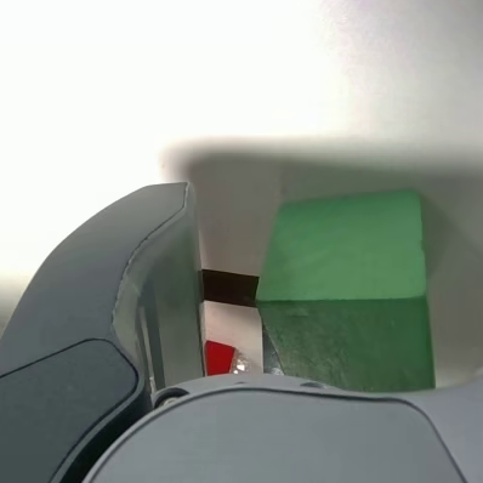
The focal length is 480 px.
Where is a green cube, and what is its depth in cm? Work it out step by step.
Pixel: (342, 288)
Opposite edges: (258, 302), (425, 289)
Size in the image = √((425 - 258)² + (302 - 289)²) = 168 px
Physical size ≈ 3.8 cm
Depth = focal length × physical size / size in the image = 480 × 3.8 / 168 = 10.9 cm
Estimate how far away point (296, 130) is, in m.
0.129
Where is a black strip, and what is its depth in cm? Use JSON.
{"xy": [226, 288], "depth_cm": 18.2}
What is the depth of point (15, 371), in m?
0.072
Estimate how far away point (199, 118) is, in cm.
13.6
